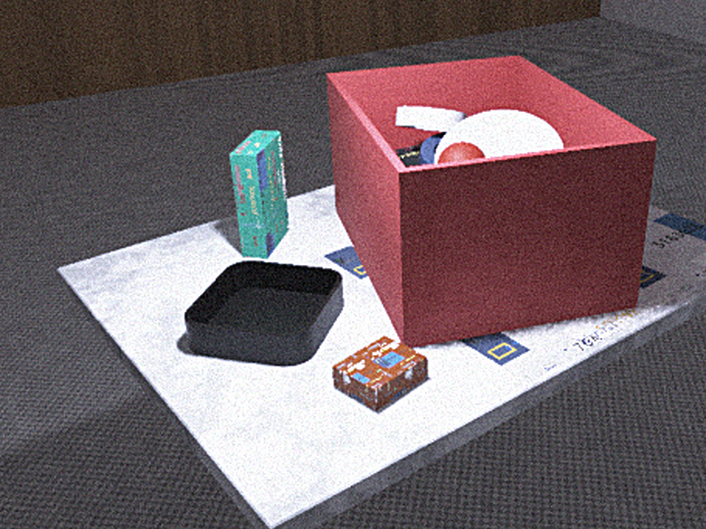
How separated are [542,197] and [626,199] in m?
0.106

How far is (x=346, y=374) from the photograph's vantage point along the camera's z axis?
875 mm

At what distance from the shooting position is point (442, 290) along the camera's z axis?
36.62 inches

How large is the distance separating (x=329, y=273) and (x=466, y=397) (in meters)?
0.267

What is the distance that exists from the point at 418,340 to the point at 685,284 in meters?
0.372

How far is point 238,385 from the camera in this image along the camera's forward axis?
915mm

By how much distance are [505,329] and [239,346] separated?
12.19 inches

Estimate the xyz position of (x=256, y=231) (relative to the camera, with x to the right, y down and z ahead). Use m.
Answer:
(-0.132, -0.045, 1.155)

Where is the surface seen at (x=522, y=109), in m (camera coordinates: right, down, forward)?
(0.258, -0.237, 1.240)

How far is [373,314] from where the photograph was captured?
1028mm

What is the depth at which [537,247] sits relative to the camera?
931mm

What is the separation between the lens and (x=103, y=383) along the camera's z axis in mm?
2009

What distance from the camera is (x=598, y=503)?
1.563 meters

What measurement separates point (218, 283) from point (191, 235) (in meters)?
0.235

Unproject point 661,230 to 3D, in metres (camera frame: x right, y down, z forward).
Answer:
(0.454, -0.050, 1.185)

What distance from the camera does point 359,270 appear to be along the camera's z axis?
1127 mm

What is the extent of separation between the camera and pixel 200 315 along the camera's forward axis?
3.305 feet

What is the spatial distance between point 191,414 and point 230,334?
0.350 ft
